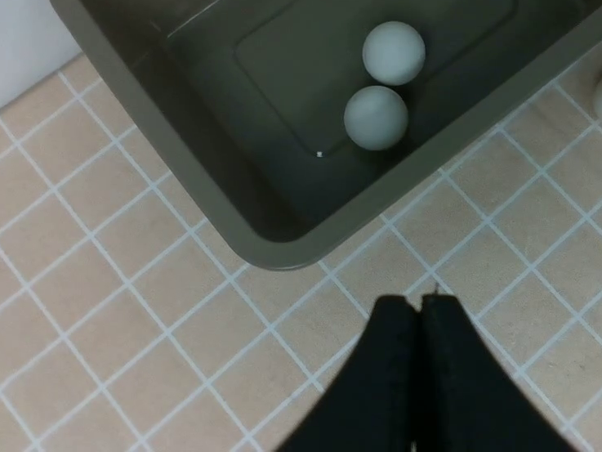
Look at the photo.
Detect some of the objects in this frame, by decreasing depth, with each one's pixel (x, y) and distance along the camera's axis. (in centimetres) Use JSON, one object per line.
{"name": "white ball", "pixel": [394, 53], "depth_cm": 44.1}
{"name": "white ball", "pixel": [376, 118], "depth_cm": 43.5}

